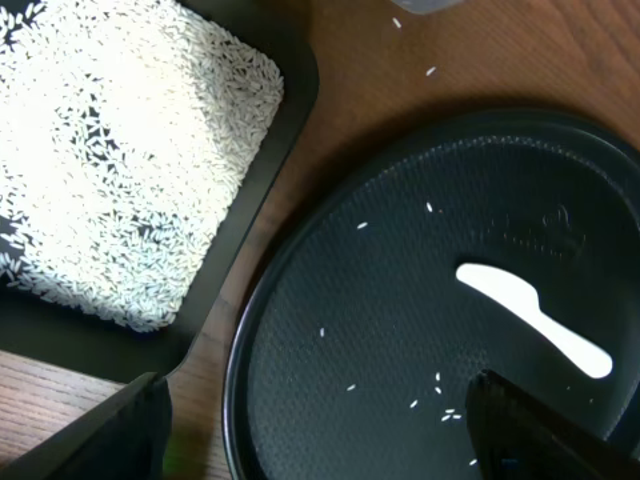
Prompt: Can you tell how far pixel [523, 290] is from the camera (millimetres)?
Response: Pixel [523, 290] sits about 304 mm away.

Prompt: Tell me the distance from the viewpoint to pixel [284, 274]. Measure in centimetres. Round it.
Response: Roughly 26 cm from the viewpoint.

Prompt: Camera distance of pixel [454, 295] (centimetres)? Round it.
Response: The camera is 29 cm from pixel [454, 295].

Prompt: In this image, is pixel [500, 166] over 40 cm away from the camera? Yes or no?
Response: no

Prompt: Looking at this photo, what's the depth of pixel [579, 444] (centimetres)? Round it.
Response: That's 6 cm.

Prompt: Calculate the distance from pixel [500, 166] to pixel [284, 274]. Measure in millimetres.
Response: Straight line: 152 mm.

